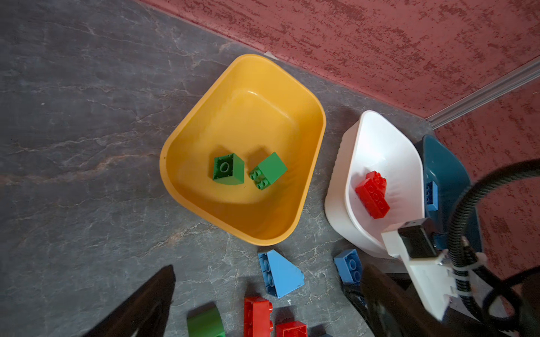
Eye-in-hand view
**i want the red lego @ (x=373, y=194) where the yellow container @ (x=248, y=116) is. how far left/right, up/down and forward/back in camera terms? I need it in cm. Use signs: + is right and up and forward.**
(-23.1, 12.7, -3.5)

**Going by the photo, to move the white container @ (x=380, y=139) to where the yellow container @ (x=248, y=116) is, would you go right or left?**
left

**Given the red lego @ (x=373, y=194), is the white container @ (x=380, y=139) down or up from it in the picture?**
up

